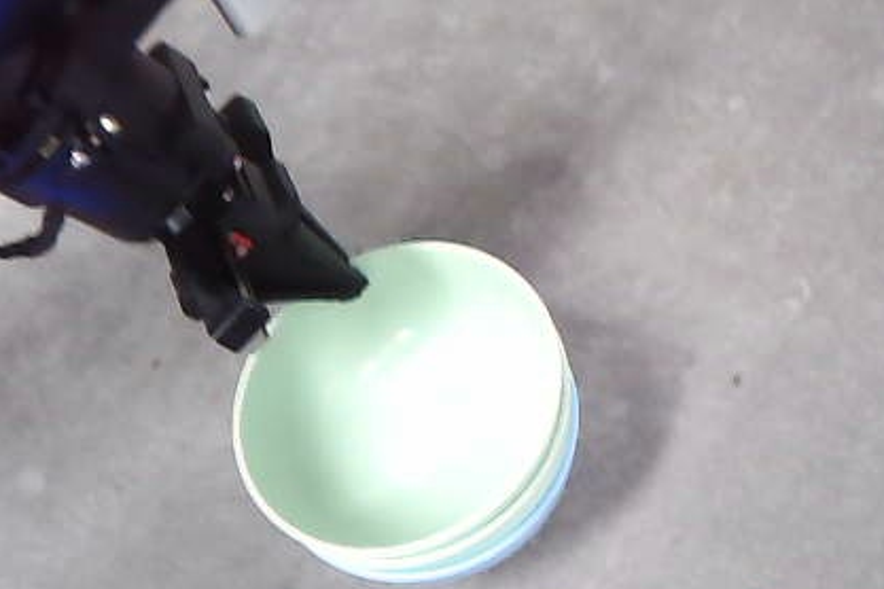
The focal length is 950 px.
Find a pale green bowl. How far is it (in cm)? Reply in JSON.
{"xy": [399, 412], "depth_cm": 42.8}
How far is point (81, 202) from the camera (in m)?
0.322
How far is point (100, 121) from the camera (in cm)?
30.5
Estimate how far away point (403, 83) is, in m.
0.560
